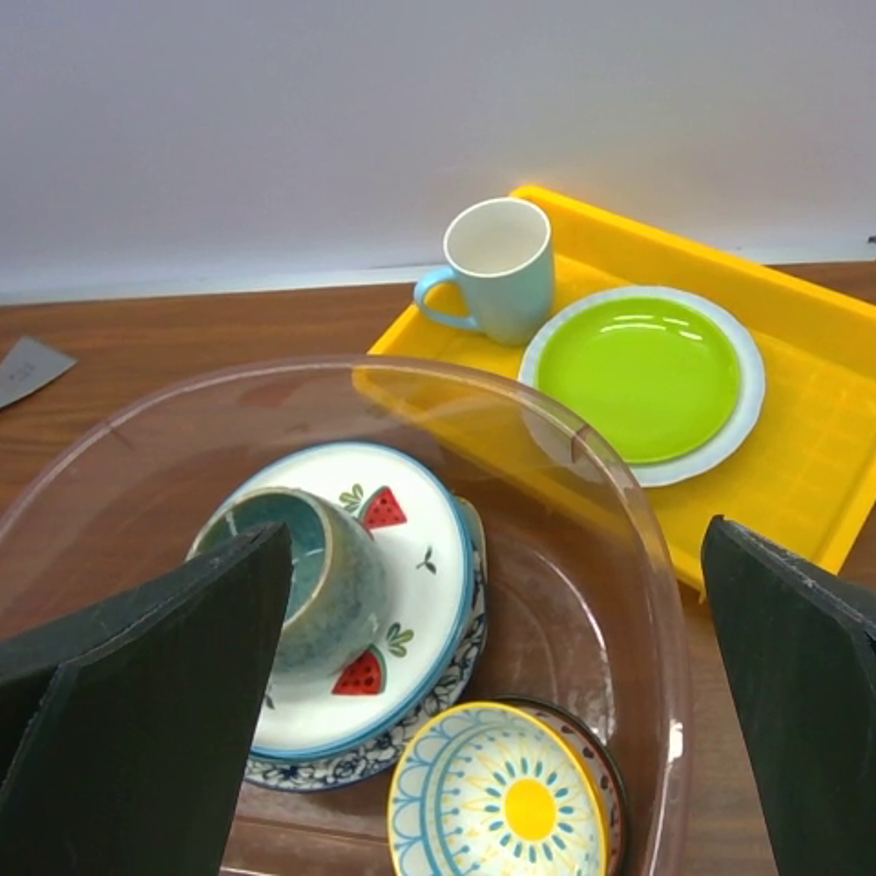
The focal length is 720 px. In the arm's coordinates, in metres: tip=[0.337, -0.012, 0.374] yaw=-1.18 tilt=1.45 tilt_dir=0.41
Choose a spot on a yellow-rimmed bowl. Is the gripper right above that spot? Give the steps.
Yellow-rimmed bowl: pixel (493, 794)
Where the gripper would land: (594, 756)
Error right in the picture ≈ -0.059 m
Error up in the picture ≈ -0.012 m
Picture right, in the arm's axes = (cos(yaw), sin(yaw)) = (cos(-1.18), sin(-1.18)) = (0.381, -0.925)
Picture up, in the arm's axes = (-sin(yaw), cos(yaw)) = (0.925, 0.381)
Move = error right * picture right + error up * picture up = -0.059 * (0.381, -0.925) + (-0.012) * (0.925, 0.381) = (-0.034, 0.050) m
Target = tip + move = (0.337, -0.012) + (-0.034, 0.050) = (0.303, 0.038) m
Length of the move = sqrt((-0.034)^2 + 0.050^2) = 0.060 m
Lined up (within 0.02 m)? 0.060 >= 0.02, so no
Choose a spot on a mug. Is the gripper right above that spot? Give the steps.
Mug: pixel (497, 245)
Where the gripper would land: (594, 756)
Error right in the picture ≈ -0.048 m
Error up in the picture ≈ 0.372 m
Picture right, in the arm's axes = (cos(yaw), sin(yaw)) = (cos(-1.18), sin(-1.18)) = (0.381, -0.925)
Picture up, in the arm's axes = (-sin(yaw), cos(yaw)) = (0.925, 0.381)
Move = error right * picture right + error up * picture up = -0.048 * (0.381, -0.925) + 0.372 * (0.925, 0.381) = (0.326, 0.186) m
Target = tip + move = (0.337, -0.012) + (0.326, 0.186) = (0.663, 0.174) m
Length of the move = sqrt(0.326^2 + 0.186^2) = 0.375 m
Lined up (within 0.02 m)? 0.375 >= 0.02, so no
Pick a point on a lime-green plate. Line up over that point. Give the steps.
Lime-green plate: pixel (646, 369)
Where the gripper would land: (594, 756)
Error right in the picture ≈ 0.056 m
Error up in the picture ≈ 0.282 m
Picture right, in the arm's axes = (cos(yaw), sin(yaw)) = (cos(-1.18), sin(-1.18)) = (0.381, -0.925)
Picture up, in the arm's axes = (-sin(yaw), cos(yaw)) = (0.925, 0.381)
Move = error right * picture right + error up * picture up = 0.056 * (0.381, -0.925) + 0.282 * (0.925, 0.381) = (0.282, 0.056) m
Target = tip + move = (0.337, -0.012) + (0.282, 0.056) = (0.619, 0.044) m
Length of the move = sqrt(0.282^2 + 0.056^2) = 0.288 m
Lined up to begin with (within 0.02 m)? 0.288 >= 0.02, so no
